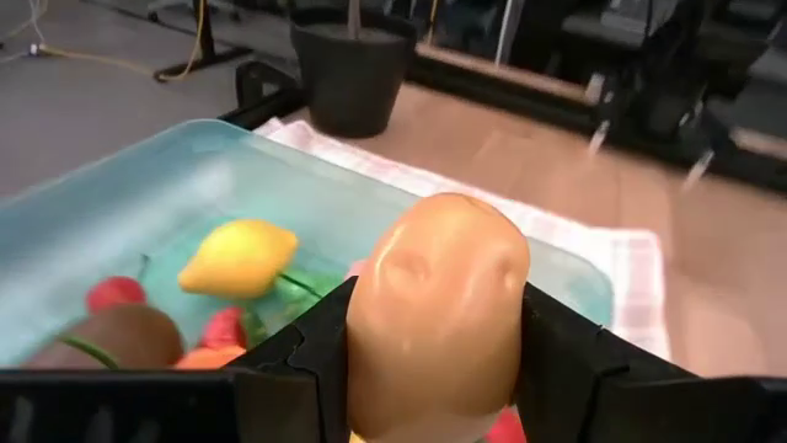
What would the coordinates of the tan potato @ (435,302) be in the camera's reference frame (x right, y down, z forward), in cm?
(0.8, 1.5, 7.8)
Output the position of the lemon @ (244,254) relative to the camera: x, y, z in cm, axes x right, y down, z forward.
(-8.0, 1.5, 20.7)
